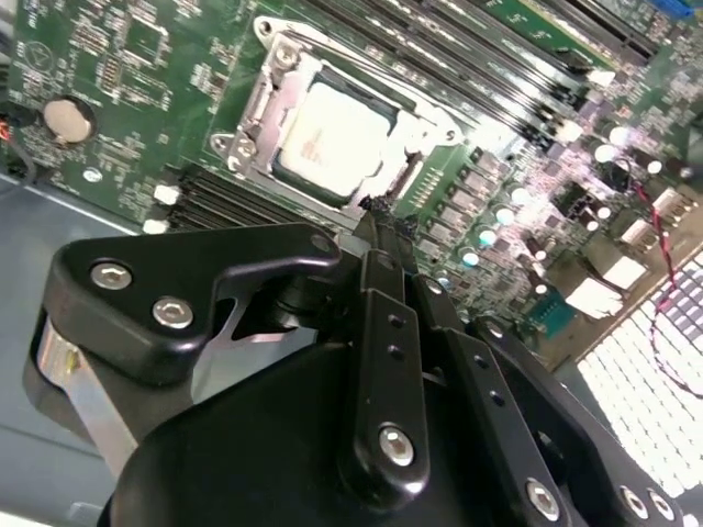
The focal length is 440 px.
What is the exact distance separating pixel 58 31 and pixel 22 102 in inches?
1.59

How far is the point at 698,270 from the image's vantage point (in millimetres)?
189

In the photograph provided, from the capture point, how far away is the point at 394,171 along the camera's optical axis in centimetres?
20.7

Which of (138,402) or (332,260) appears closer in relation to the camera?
(138,402)

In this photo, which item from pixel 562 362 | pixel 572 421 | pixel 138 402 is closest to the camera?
pixel 138 402

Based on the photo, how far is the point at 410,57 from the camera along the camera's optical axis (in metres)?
0.19

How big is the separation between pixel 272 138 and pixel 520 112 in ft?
0.37

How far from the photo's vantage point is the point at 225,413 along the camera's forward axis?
0.208 feet

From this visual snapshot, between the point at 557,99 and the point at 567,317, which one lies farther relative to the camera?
the point at 567,317

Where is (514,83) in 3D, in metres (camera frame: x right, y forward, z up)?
(0.072, 0.190, 0.078)

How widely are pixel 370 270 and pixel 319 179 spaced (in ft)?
0.35

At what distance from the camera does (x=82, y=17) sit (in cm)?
18.3

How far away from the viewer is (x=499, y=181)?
0.707 feet

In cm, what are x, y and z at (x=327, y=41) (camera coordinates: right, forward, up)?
(-0.9, 18.3, 9.3)

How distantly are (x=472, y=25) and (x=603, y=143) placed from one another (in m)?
0.08

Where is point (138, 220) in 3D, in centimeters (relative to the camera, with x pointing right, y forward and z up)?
(-11.2, 23.1, 2.2)

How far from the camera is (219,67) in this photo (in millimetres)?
191

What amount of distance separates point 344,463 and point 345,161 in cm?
16.1

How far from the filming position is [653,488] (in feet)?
0.27

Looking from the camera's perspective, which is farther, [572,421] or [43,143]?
[43,143]

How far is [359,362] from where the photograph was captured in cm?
7.7

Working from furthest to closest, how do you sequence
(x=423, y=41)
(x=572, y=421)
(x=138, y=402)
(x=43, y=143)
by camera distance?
(x=43, y=143)
(x=423, y=41)
(x=572, y=421)
(x=138, y=402)

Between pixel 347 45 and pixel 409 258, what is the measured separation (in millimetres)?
103
